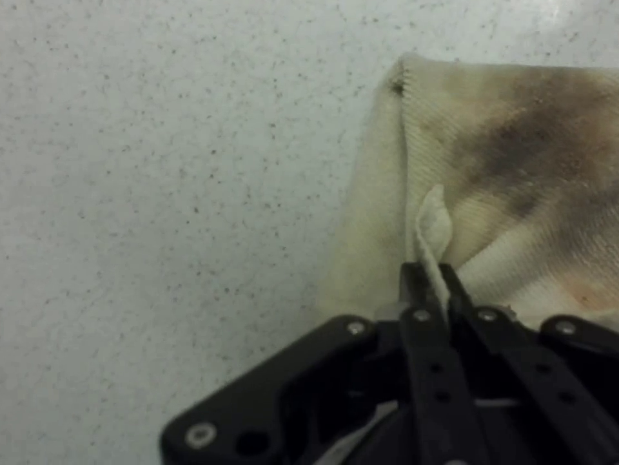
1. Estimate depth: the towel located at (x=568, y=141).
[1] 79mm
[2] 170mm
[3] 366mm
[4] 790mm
[2] 170mm
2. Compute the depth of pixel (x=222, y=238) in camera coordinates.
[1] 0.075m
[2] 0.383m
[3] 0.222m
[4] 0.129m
[3] 0.222m
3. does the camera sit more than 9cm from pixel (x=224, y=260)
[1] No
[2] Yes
[2] Yes
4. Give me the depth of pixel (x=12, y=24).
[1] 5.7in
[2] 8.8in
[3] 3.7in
[2] 8.8in
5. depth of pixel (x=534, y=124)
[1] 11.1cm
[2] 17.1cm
[2] 17.1cm
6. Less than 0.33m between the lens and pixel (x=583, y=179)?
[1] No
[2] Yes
[2] Yes
